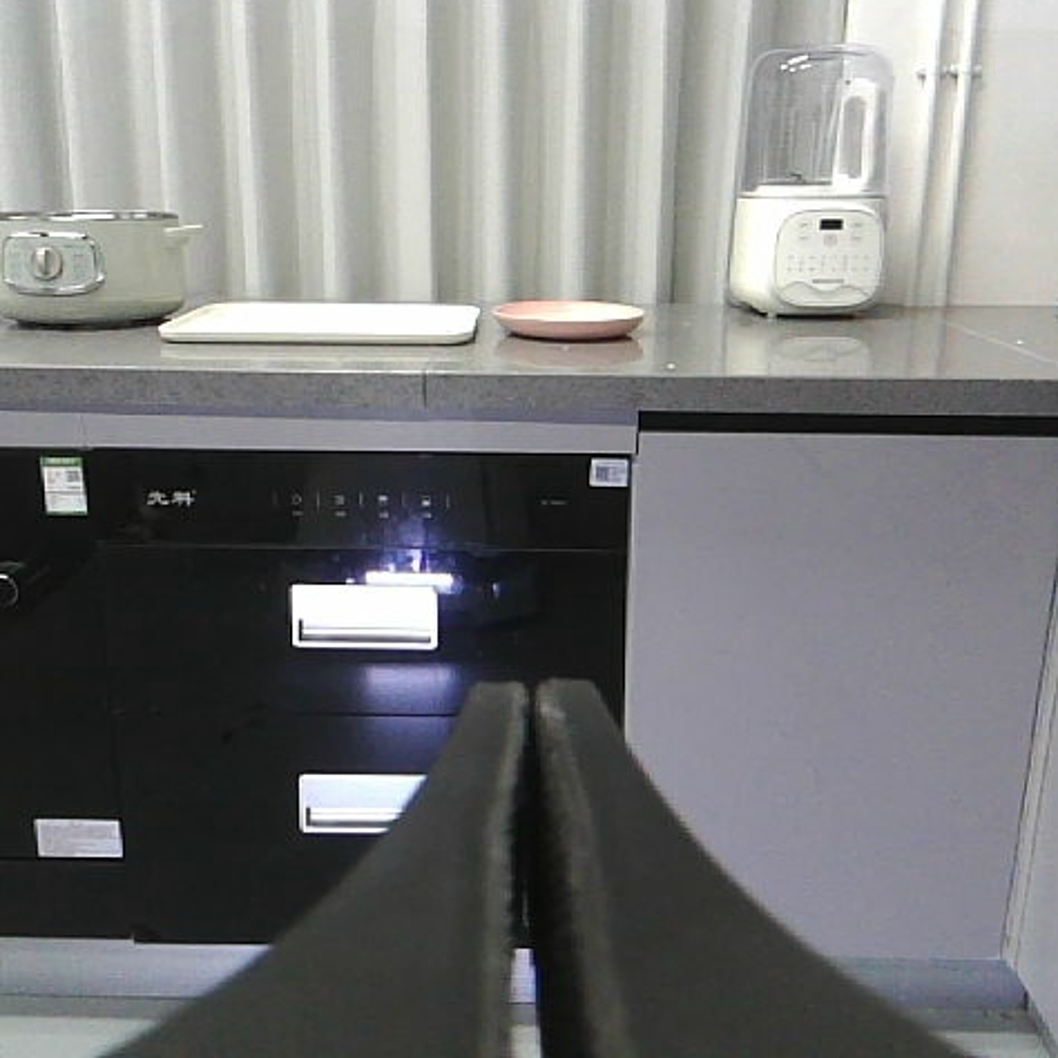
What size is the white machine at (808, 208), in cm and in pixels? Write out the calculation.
Real size ≈ 35.9 cm
Edge pixels: (805, 312), (814, 47)
Apparent size = √((814 - 805)² + (312 - 47)²) = 265 px
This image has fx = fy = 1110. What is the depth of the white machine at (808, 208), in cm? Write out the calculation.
Depth = focal length · real size / apparent size = 1110 · 35.9 / 265 = 150.4 cm
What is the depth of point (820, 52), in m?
1.52
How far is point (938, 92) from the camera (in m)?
1.64
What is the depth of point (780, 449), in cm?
116.7
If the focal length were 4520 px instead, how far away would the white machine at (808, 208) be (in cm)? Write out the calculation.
Depth = focal length · real size / apparent size = 4520 · 35.9 / 265 = 612.3 cm
